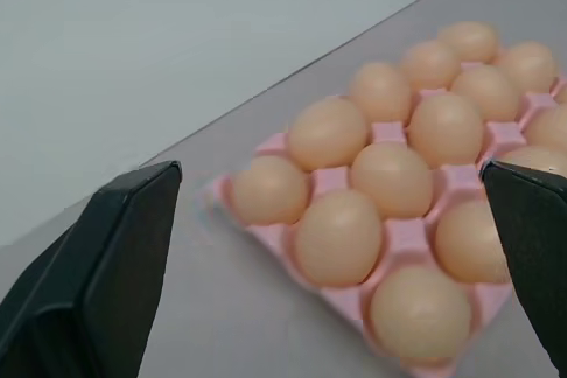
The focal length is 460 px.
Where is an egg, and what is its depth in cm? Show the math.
Pixel: (338, 239)
Edges: (338, 190), (338, 286)
Span in the image = 286 - 190 = 96 px
Real span ≈ 4.0 cm
Distance from the camera = focal length * real span / span in the image = 460 * 4.0 / 96 = 19.2 cm
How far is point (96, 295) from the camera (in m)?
0.06
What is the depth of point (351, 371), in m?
0.18
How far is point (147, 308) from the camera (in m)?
0.08
